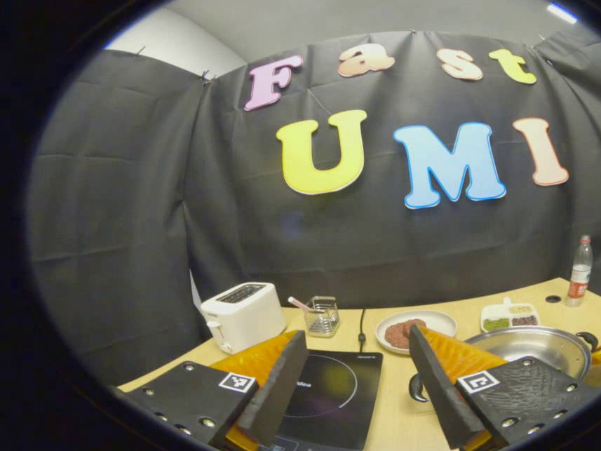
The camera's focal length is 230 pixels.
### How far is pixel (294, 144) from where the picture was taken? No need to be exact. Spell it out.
seven hundred eighty-nine millimetres

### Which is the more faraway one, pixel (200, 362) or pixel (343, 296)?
pixel (343, 296)

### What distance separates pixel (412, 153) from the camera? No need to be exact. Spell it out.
six hundred thirty-five millimetres

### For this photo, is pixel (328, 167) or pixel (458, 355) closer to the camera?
pixel (458, 355)

